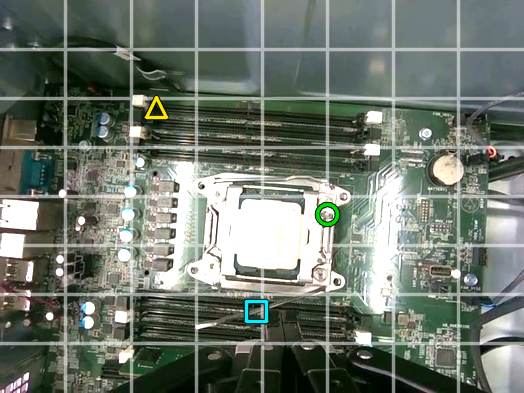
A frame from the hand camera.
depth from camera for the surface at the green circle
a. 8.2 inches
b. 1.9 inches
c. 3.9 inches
a.
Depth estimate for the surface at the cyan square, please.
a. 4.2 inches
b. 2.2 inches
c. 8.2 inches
c.
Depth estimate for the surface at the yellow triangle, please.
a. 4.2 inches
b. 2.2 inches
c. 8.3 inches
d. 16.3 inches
c.
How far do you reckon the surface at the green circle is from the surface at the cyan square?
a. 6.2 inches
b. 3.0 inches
b.
